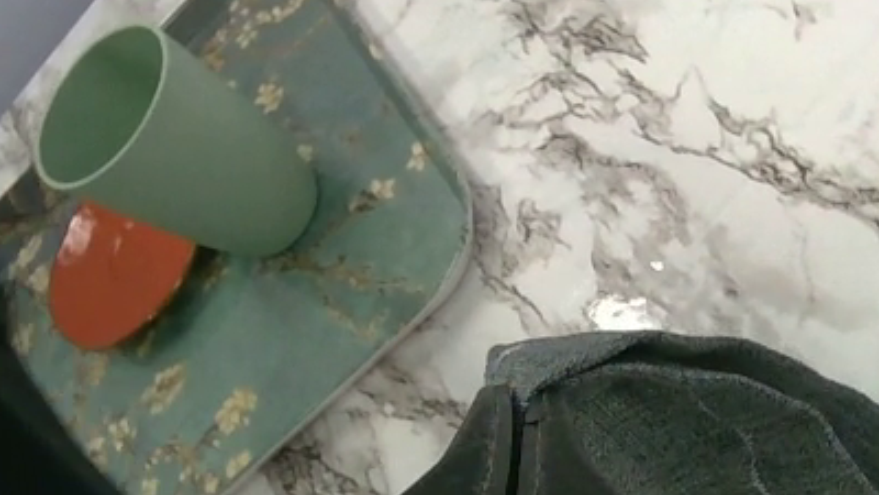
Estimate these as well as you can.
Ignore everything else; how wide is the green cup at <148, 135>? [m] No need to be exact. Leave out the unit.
0.07
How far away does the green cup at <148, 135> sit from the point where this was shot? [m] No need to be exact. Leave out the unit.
0.33
